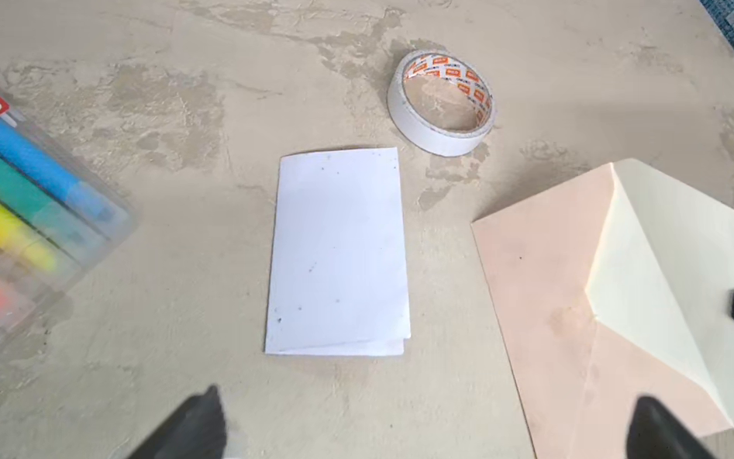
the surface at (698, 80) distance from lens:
59 cm
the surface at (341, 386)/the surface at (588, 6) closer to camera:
the surface at (341, 386)
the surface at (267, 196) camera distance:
36 cm
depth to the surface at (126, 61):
38 cm
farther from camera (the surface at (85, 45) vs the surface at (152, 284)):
the surface at (85, 45)
